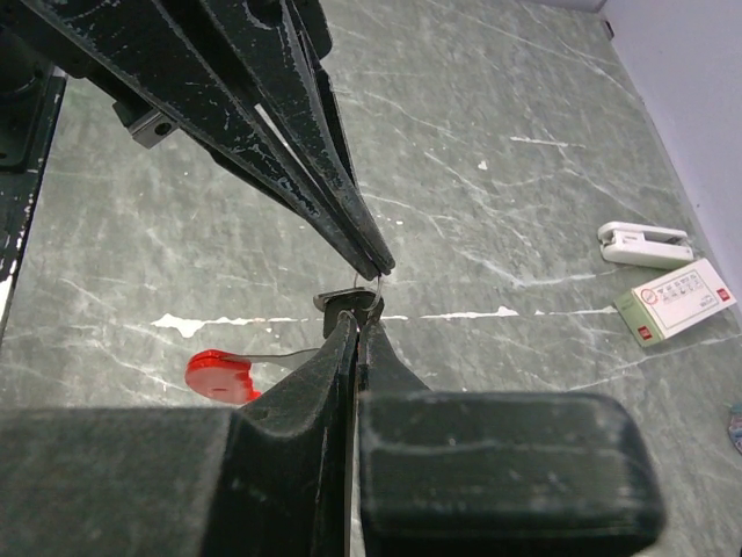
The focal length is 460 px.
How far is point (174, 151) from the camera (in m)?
0.438
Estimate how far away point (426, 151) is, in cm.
51.1
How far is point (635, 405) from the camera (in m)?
0.432
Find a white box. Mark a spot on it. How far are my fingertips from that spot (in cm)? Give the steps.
Where the fingertips would meet: pixel (370, 326), depth ≈ 14.9 cm
White box: pixel (661, 308), depth ≈ 44.4 cm
Forward = object depth − fingertip depth = 44.4 − 14.9 = 29.5 cm
Right of the fingertips ≈ 28.0 cm
Down from the fingertips ≈ 1.5 cm
Distance = √(forward² + right² + down²) = √(29.5² + 28.0² + 1.5²) = 40.7 cm
